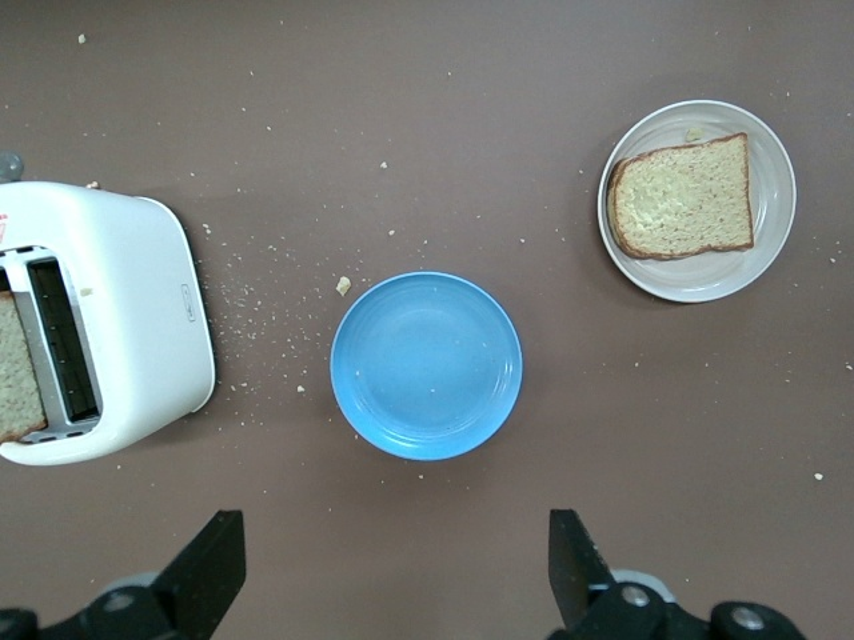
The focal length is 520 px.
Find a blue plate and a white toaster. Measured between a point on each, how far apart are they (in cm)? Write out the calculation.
Blue plate: pixel (424, 366), depth ≈ 55.1 cm
White toaster: pixel (96, 263), depth ≈ 39.1 cm
Difference across the image ≈ 26.4 cm
Depth difference = 55.1 - 39.1 = 16.0 cm
Distance = √(difference across the image² + depth difference²) = √(26.4² + 16.0²) = 30.9 cm
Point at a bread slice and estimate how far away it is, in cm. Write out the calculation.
Position in the image: (677, 199)
Opposite edges: (607, 209), (748, 190)
Size in pixels = √((748 - 607)² + (209 - 190)²) = 142 px
Physical size ≈ 14.2 cm
Depth = focal length × physical size / size in pixels = 520 × 14.2 / 142 = 52.0 cm
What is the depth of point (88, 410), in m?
0.43
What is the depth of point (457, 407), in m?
0.56
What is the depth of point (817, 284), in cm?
54.2
